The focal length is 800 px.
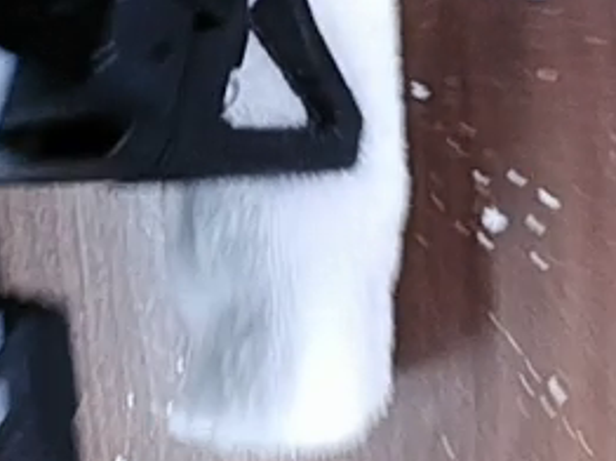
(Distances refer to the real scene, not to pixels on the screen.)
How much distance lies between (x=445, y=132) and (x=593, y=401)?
0.084 meters

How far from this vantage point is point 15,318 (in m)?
0.122

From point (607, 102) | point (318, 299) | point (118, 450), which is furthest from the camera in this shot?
point (118, 450)

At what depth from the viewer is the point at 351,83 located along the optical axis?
0.187 meters

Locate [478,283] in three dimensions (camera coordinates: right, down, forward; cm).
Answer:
(4.6, 1.5, 21.3)

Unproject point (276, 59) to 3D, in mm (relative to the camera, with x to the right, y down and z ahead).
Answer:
(-7, -38, 176)

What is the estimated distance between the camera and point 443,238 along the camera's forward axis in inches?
8.48

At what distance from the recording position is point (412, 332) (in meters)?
0.220

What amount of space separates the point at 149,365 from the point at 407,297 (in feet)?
0.281

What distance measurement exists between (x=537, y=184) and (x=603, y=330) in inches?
1.69

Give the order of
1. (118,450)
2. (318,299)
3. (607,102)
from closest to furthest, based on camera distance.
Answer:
(318,299)
(607,102)
(118,450)

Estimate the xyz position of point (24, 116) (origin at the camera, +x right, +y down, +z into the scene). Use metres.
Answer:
(-0.045, -0.018, 0.120)

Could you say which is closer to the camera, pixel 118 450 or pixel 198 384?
pixel 198 384

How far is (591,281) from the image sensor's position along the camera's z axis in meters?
0.203

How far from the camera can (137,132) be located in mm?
122

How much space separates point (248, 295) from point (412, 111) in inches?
2.92

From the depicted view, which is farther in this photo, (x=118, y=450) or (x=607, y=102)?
(x=118, y=450)

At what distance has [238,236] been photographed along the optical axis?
17.6 centimetres

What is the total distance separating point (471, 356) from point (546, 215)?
4.3 cm

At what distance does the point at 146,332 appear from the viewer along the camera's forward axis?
246 millimetres

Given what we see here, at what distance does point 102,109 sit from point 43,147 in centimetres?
2.1

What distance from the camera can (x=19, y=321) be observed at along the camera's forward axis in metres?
0.122
